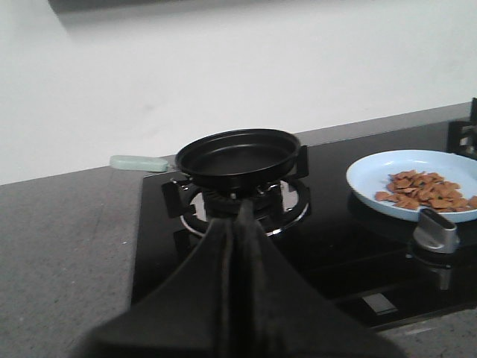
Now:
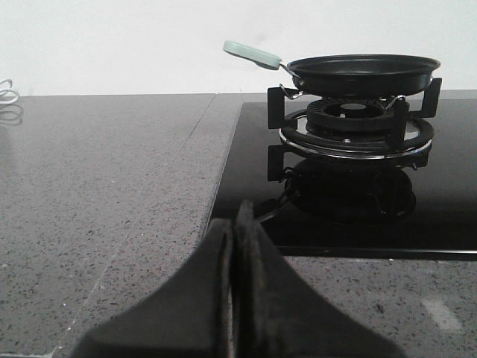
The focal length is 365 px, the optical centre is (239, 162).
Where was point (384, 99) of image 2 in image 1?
[262, 186]
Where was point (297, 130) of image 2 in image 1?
[196, 213]
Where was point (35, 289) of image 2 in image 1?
out of view
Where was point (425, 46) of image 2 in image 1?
[294, 97]
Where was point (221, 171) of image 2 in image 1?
[131, 281]
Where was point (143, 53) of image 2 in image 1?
[28, 139]
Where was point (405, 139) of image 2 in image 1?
[286, 211]
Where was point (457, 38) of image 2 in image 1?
[318, 87]
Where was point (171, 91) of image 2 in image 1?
[65, 171]
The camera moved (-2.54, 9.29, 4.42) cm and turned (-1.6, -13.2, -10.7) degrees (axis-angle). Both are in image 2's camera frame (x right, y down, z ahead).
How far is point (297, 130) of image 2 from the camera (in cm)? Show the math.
Match in image 1: (196, 213)
Lens distortion: small
Corrected for the turn = (196, 213) rotated by (1.6, 13.2, 10.7) degrees = (272, 202)
Shift in y = 202 − 130 = 72 px
Pixels from centre = 202 − 162 = 40 px
Depth = (focal length × move down − pixels from centre × move ahead) ÷ shift = (365 × 9.29 − 40 × 4.42) ÷ 72 = (3390.85 − 176.8) ÷ 72 = 3214.05 ÷ 72 = 44.6 cm
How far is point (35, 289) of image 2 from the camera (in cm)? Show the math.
Match in image 1: out of view, so can't triangulate
Estimated depth ≈ 22.7 cm
